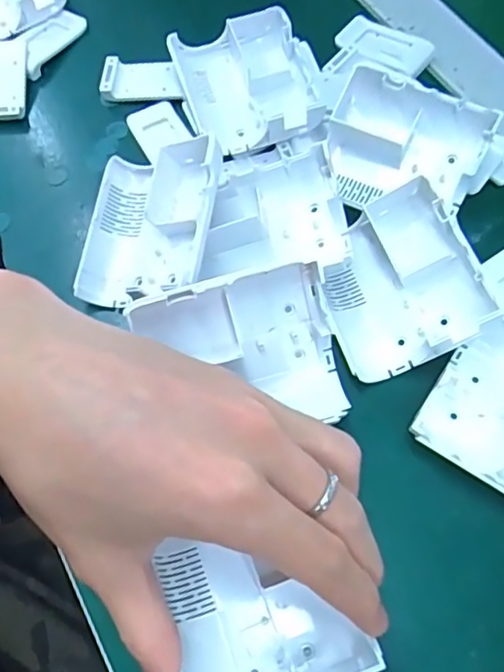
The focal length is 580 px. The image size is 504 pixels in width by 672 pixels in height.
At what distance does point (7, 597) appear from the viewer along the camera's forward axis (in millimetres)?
373

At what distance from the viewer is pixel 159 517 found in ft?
0.52

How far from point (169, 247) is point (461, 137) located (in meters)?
0.16

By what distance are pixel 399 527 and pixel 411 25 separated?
304mm

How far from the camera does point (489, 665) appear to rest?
0.22 metres

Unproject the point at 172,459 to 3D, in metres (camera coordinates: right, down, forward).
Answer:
(-0.022, 0.034, 0.158)

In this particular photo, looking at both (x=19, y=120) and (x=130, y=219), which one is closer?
(x=130, y=219)

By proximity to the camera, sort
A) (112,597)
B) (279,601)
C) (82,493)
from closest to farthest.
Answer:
(82,493) → (112,597) → (279,601)

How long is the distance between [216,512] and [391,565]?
11.5cm

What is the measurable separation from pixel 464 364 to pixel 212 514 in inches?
6.24

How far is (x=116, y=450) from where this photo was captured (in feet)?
0.52

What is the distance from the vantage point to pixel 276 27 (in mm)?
345

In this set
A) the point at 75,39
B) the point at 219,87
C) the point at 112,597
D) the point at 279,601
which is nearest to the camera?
the point at 112,597

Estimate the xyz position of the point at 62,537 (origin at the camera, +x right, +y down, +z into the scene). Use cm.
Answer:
(-5.7, 6.1, 17.1)

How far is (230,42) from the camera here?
1.132ft

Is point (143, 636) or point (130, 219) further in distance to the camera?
point (130, 219)

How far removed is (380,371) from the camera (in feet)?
0.87

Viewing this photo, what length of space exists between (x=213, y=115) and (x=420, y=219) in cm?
13.3

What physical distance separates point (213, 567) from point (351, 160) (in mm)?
223

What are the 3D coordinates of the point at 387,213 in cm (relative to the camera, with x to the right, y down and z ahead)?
(6.6, -6.0, 28.8)

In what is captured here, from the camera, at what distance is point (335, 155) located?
321 mm

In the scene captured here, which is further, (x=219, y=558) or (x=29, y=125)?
(x=29, y=125)

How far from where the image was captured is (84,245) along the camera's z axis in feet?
0.95
